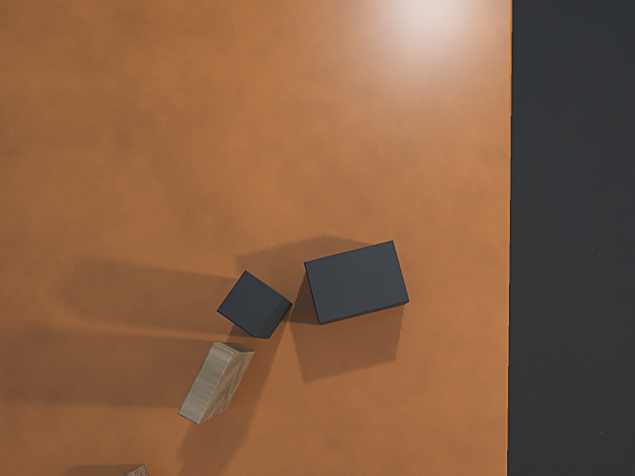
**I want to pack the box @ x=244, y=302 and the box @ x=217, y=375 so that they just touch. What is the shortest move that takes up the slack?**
0.013 m

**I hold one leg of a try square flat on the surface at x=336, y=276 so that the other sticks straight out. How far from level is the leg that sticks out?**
90°

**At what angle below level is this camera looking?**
80°

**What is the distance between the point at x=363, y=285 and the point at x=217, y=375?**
0.119 m

